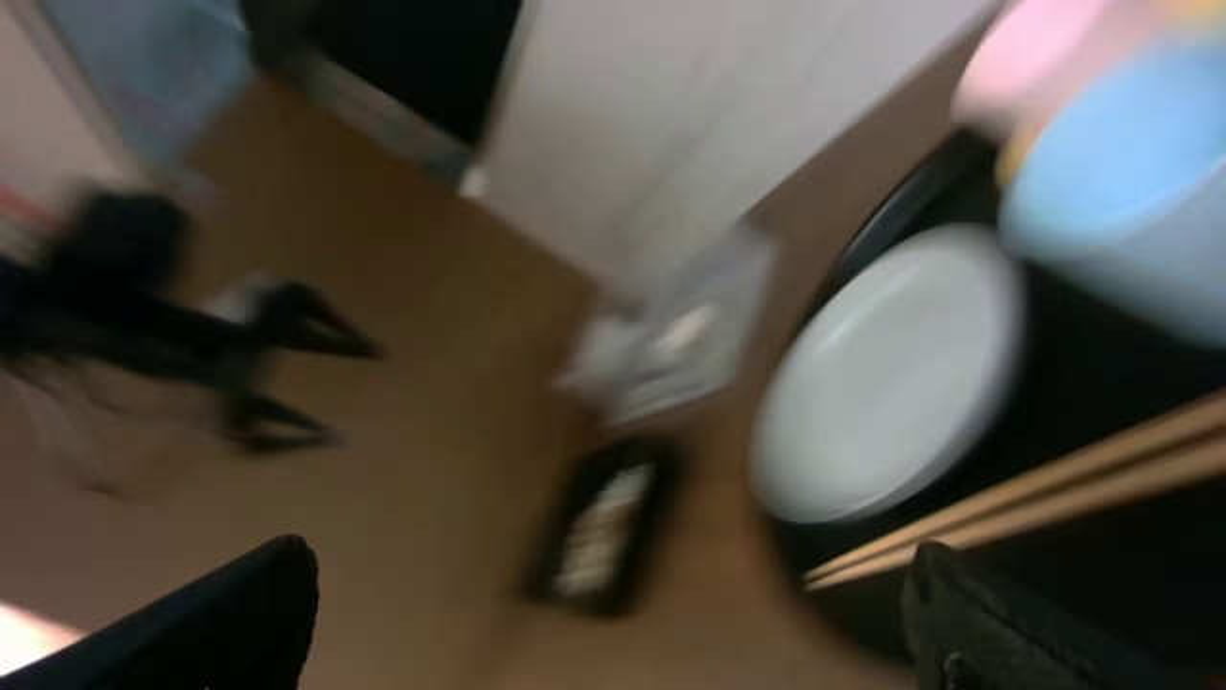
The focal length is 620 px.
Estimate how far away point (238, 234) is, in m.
0.920
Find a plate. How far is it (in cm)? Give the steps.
Location: (891, 374)
Edge pixels: (767, 510), (1015, 262)
Size in pixels = sqrt((1015 - 767)**2 + (510 - 262)**2) = 351 px
Actual size ~ 21.0 cm
Distance = focal length * actual size / size in pixels = 620 * 21.0 / 351 = 37.1 cm
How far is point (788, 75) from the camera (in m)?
0.667
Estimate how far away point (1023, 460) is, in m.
0.270
